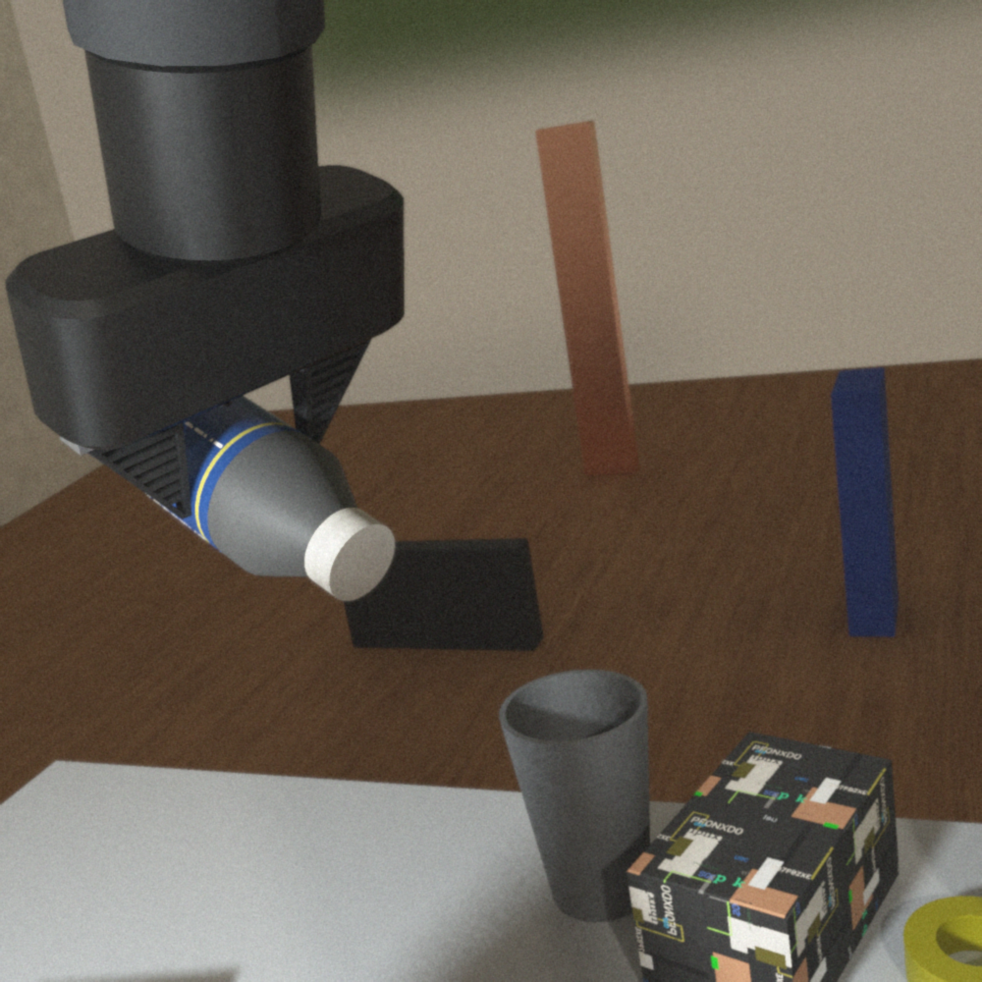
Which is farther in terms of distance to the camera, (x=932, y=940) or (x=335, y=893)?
(x=335, y=893)

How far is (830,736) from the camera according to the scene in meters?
2.15

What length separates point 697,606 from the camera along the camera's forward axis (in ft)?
9.11

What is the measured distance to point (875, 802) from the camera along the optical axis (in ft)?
1.76

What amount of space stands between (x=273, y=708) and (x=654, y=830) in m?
2.10

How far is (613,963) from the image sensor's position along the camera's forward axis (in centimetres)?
54.6

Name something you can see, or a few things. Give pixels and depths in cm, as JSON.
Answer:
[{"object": "bottle", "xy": [280, 502], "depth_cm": 40.0}, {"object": "cup", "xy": [583, 784], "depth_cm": 54.2}]

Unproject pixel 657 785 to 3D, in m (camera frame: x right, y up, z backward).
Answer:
(0.299, -0.529, -2.090)

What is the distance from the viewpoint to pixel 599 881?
1.854ft

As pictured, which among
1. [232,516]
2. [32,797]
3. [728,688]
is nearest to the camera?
[232,516]

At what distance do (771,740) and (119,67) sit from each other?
433 millimetres

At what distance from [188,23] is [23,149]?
508.8 centimetres

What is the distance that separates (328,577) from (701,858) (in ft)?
0.74

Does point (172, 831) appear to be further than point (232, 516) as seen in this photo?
Yes

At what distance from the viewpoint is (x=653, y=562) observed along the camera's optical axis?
308.4 centimetres

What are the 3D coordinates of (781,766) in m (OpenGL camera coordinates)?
(0.140, -0.133, -0.561)

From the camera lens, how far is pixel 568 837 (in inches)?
21.92

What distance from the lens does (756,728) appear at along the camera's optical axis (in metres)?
2.22
